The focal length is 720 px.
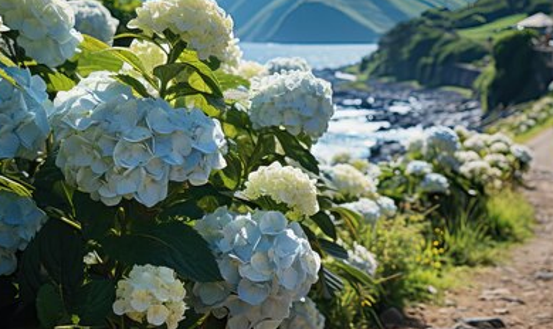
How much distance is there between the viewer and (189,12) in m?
2.22

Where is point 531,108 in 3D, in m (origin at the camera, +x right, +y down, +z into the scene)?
(13.04, -2.87, 36.50)

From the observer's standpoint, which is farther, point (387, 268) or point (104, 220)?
point (387, 268)

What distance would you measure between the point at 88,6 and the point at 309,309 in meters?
1.90

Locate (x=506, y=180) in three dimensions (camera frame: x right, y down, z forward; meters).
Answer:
(3.07, 0.22, 9.50)

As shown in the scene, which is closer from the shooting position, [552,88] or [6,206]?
[6,206]

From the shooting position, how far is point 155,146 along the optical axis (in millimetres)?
1776

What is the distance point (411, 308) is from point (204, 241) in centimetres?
328

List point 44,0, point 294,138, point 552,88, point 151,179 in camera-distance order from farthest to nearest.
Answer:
1. point 552,88
2. point 294,138
3. point 44,0
4. point 151,179

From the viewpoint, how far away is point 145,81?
7.31 feet

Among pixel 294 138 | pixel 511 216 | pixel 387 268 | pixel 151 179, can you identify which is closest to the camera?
pixel 151 179

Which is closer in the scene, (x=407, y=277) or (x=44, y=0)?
(x=44, y=0)

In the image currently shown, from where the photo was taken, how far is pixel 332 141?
40115 millimetres

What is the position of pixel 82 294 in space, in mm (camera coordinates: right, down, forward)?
(-484, 325, 1838)

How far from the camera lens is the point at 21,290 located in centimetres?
188

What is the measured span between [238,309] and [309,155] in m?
0.85

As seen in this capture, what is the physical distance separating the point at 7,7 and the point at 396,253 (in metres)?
3.47

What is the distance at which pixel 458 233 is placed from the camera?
6504 millimetres

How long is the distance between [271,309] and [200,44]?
0.84 metres

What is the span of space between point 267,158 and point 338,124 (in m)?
50.4

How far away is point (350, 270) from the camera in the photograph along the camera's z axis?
2936 millimetres

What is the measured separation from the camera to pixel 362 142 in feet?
135

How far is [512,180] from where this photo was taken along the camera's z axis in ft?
32.4
